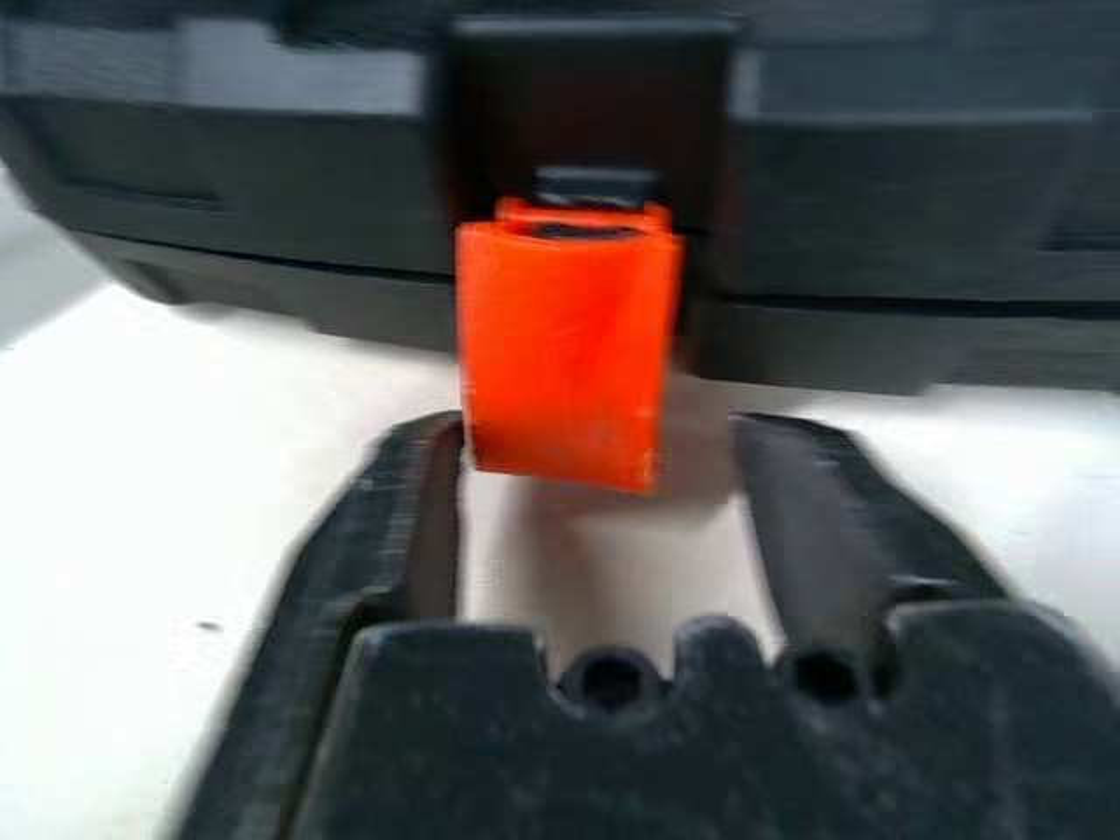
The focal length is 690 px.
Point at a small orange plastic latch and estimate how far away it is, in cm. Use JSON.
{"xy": [569, 293], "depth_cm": 9.1}
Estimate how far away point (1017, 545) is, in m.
0.11
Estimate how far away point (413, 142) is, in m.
0.09
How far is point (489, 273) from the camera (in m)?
0.09
